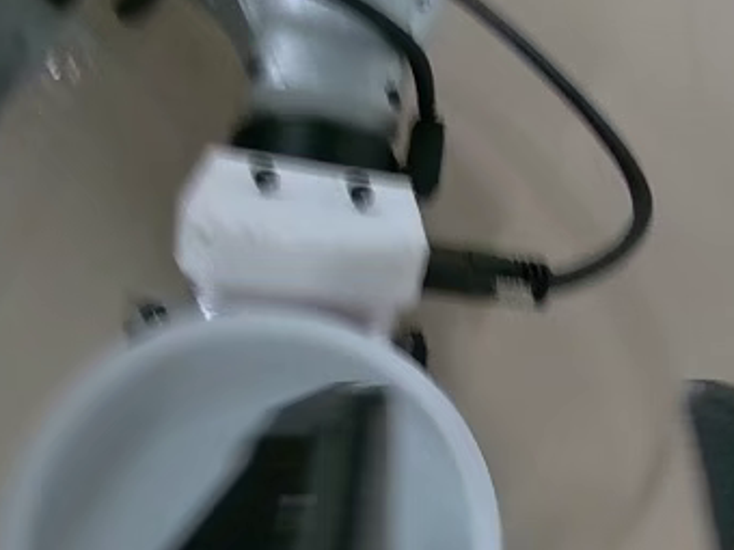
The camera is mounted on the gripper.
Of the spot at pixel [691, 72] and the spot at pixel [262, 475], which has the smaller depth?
The spot at pixel [262, 475].

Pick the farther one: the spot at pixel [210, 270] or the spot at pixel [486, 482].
The spot at pixel [210, 270].

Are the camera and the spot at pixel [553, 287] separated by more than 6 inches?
Yes.

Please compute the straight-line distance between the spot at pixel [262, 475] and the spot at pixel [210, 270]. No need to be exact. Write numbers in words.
Four inches.

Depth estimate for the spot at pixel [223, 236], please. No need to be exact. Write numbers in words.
Seven inches.

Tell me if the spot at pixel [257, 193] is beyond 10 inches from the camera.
No.

